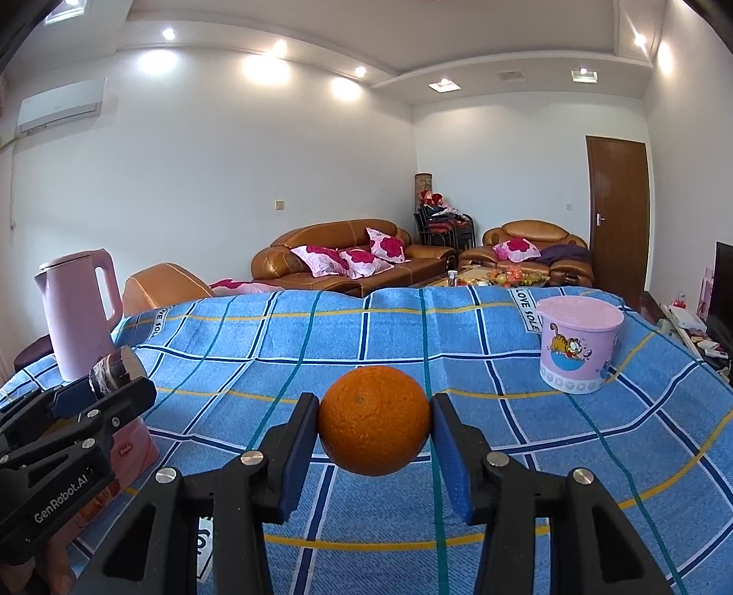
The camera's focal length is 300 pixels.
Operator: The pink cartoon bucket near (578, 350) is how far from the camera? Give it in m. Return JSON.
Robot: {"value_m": 0.238}
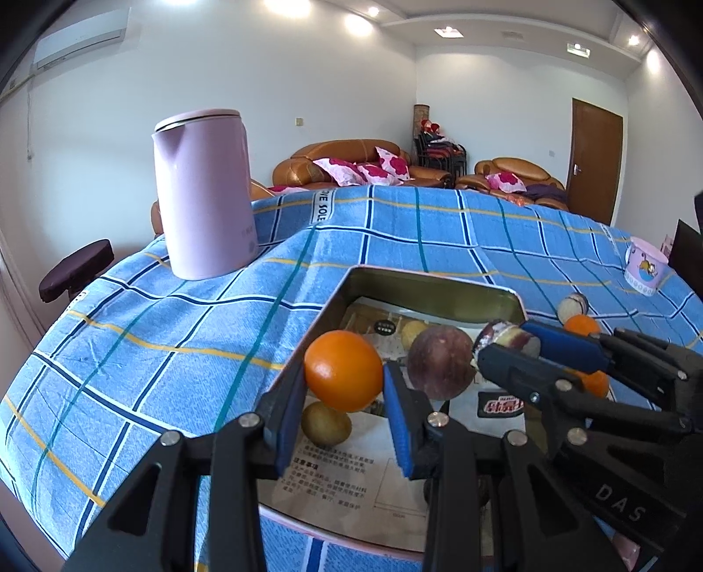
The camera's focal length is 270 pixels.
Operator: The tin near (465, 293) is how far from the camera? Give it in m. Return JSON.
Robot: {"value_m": 0.213}
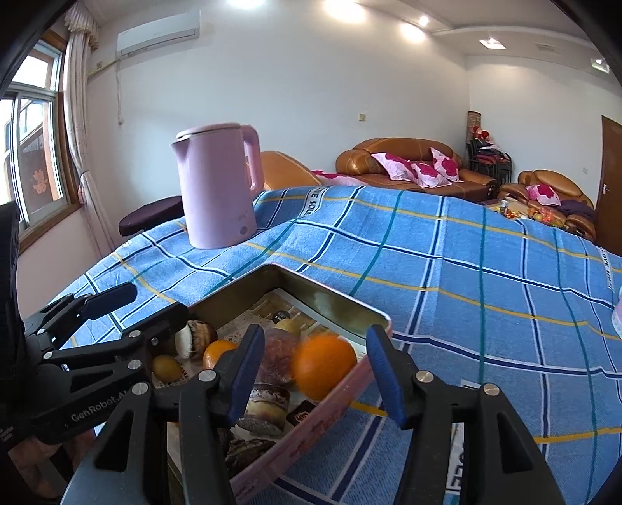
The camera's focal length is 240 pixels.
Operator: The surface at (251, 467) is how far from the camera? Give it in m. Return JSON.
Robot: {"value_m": 0.085}
